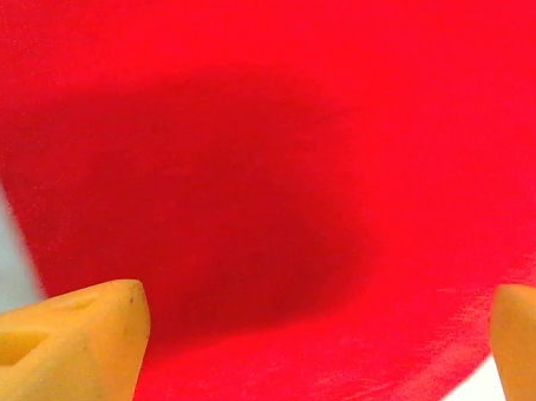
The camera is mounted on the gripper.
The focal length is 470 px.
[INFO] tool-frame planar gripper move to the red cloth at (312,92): left: 0.00 meters / up: 0.02 meters
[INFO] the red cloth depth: 0.14 meters
